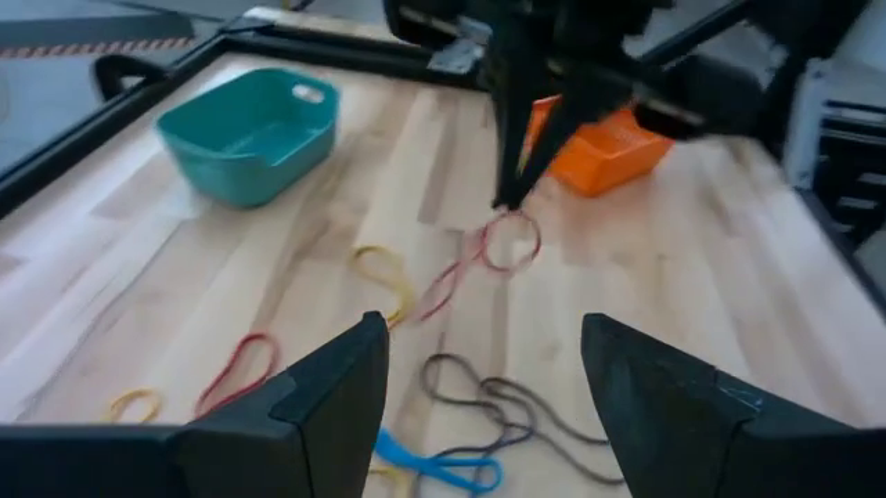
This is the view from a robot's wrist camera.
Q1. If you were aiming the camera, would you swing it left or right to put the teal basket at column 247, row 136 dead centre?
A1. Left.

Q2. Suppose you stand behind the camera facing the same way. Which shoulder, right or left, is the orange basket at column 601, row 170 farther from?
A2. Left.

